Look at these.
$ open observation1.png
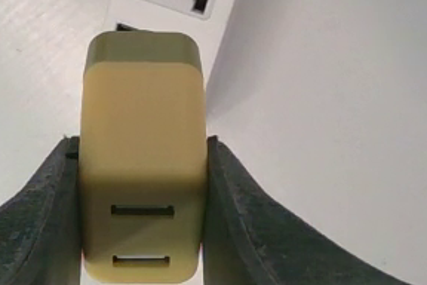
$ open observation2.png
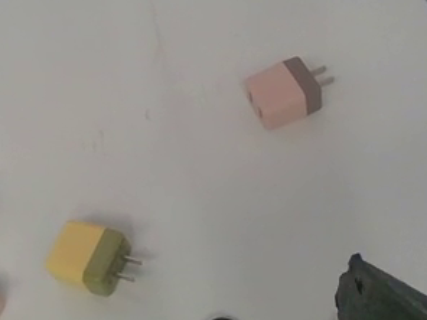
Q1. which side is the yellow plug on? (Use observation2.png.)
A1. Left.

